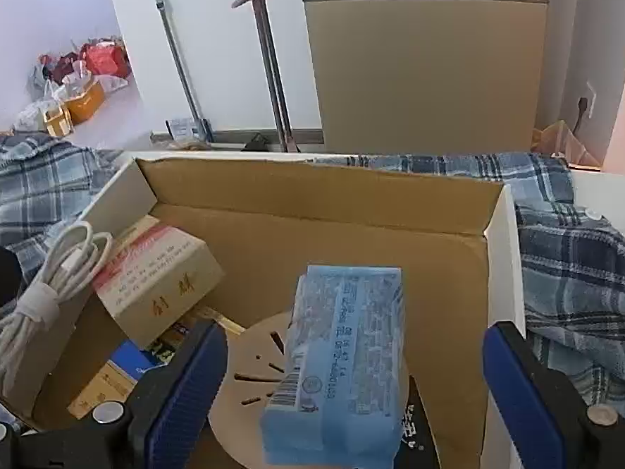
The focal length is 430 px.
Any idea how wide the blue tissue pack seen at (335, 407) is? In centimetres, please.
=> 3.6 cm.
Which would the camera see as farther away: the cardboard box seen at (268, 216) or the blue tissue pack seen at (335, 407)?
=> The cardboard box.
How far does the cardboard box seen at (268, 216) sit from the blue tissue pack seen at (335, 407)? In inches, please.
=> 6.7 in.
